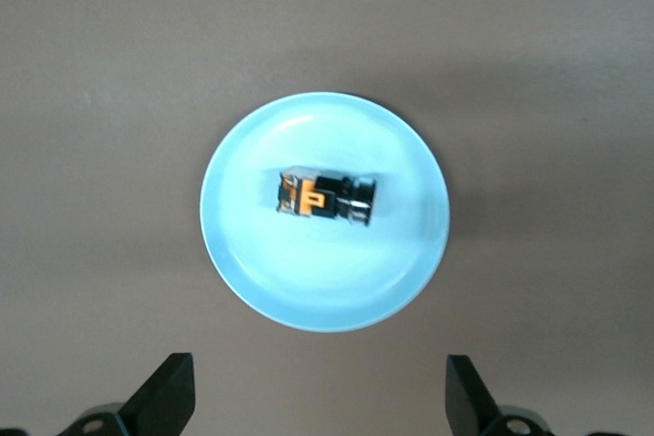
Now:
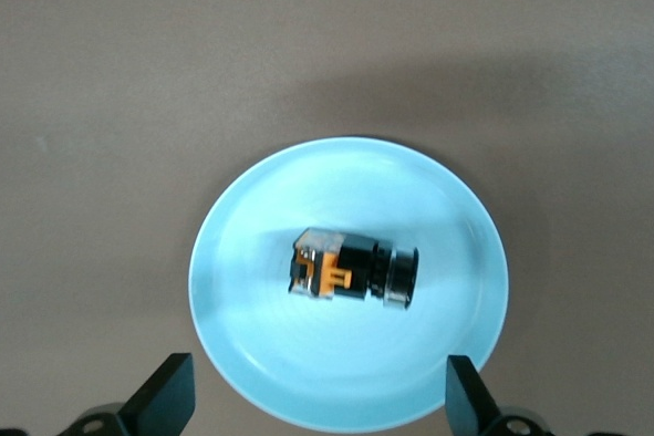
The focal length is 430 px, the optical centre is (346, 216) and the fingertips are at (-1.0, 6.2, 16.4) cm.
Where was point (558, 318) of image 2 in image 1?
[492, 242]
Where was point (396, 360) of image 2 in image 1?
[362, 274]
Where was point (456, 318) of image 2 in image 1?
[409, 240]
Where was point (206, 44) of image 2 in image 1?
[215, 19]
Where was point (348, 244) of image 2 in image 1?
[323, 175]
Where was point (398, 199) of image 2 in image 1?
[365, 145]
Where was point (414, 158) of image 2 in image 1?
[377, 111]
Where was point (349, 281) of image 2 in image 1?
[323, 202]
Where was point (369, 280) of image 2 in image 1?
[337, 201]
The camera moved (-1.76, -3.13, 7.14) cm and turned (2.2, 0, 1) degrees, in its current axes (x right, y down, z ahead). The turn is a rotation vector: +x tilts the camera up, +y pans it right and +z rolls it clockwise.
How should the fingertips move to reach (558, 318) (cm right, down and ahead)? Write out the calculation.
In image 1: (492, 242)
Lens distortion: small
Without the rotation = (492, 242) rotated by (-2.2, 0, -1) degrees = (493, 256)
Disparity in x = 493 - 558 = -65 px
Pixels from centre = 493 - 346 = 147 px
Depth = (focal length * move right - pixels from centre * move ahead) / disparity = (430 * (-1.76) - 147 * 7.14) / (-65) = (-756.8 - 1049.58) / (-65) = -1806.38 / (-65) = 27.8 cm
Right of the camera = (x - centre x) * depth / focal length = (558 - 346) * 27.8 / 430 = 13.7 cm
Down from the camera = (y - centre y) * depth / focal length = (318 - 216) * 27.8 / 430 = 6.6 cm
From the fingertips = (right, down, depth) - fingertips = (13.7, 6.6, 27.8) - (-1.0, 6.2, 16.4) = (14.7, 0.4, 11.4) cm
Would closing now pinch that exact spot? no
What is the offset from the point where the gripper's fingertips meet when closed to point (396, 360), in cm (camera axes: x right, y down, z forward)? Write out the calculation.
In image 1: (362, 274)
Lens distortion: small
Without the rotation = (362, 274) rotated by (-2.2, 0, -1) degrees = (363, 291)
Disparity in y = 291 - 360 = -69 px
Pixels from centre = 291 - 216 = 75 px
Depth = (focal length * move down - pixels from centre * move ahead) / disparity = (430 * (-3.13) - 75 * 7.14) / (-69) = (-1345.9 - 535.5) / (-69) = -1881.4 / (-69) = 27.3 cm
Right of the camera = (x - centre x) * depth / focal length = (396 - 346) * 27.3 / 430 = 3.2 cm
Down from the camera = (y - centre y) * depth / focal length = (360 - 216) * 27.3 / 430 = 9.1 cm
From the fingertips = (right, down, depth) - fingertips = (3.2, 9.1, 27.3) - (-1.0, 6.2, 16.4) = (4.2, 2.9, 10.9) cm
Would closing now pinch that exact spot? no
